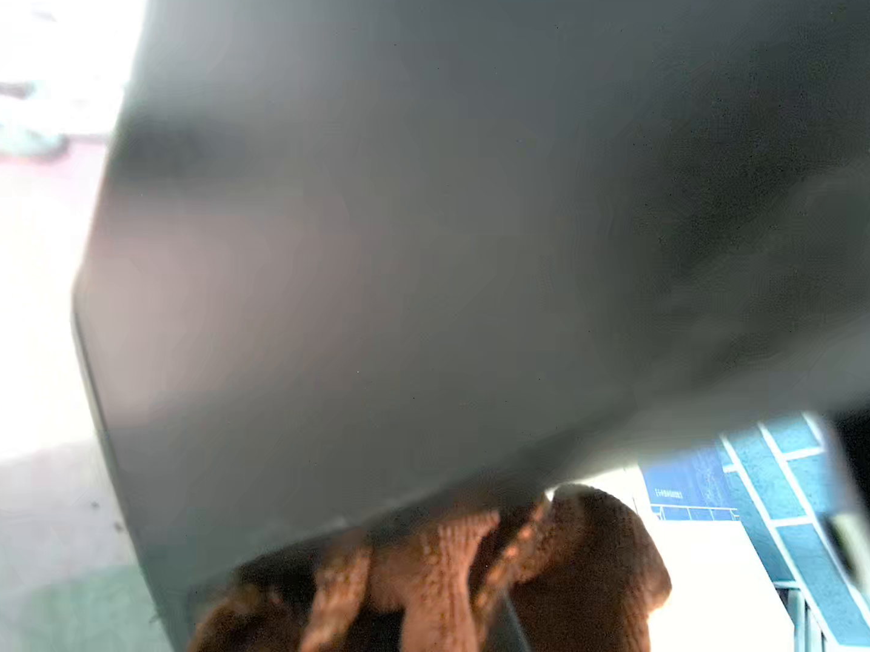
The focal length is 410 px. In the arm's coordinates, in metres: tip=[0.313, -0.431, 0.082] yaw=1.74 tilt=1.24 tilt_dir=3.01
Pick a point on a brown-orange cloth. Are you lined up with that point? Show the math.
Brown-orange cloth: pixel (476, 554)
Where the gripper would land if lowered straight down: (316, 574)
Error right in the picture ~ -0.014 m (measured parallel to the ground, though from here the point appears right of the landing spot)
Error up in the picture ~ -0.007 m (measured parallel to the ground, though from here the point appears above the landing spot)
Picture right, in the arm's axes = (cos(yaw), sin(yaw)) = (cos(1.74), sin(1.74)) = (-0.168, 0.986)
Picture up, in the arm's axes = (-sin(yaw), cos(yaw)) = (-0.986, -0.168)
Move = error right * picture right + error up * picture up = -0.014 * (-0.168, 0.986) + (-0.007) * (-0.986, -0.168) = (0.009, -0.013) m
New position = tip + move = (0.313, -0.431) + (0.009, -0.013) = (0.322, -0.444) m
Distance to move = sqrt(0.009**2 + (-0.013)**2) = 0.016 m
Lined up (within 0.02 m)? 0.016 < 0.02, so yes
